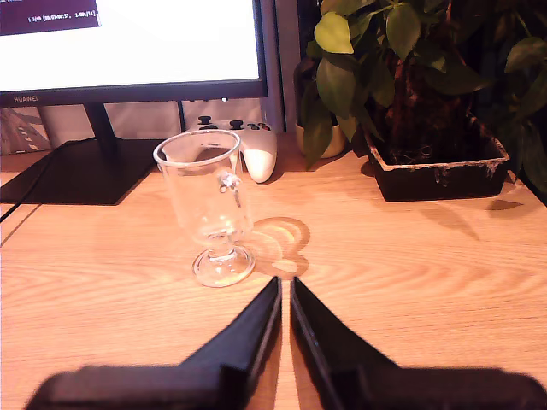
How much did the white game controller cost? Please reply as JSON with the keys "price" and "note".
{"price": null, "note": "The photo doesn't show what the controller cost."}
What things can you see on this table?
A monitor, a glass, a game controller and potted greenery
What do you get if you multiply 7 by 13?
91
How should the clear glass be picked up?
Gently, since it could break
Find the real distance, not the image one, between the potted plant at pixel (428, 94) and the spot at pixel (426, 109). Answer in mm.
18 millimetres.
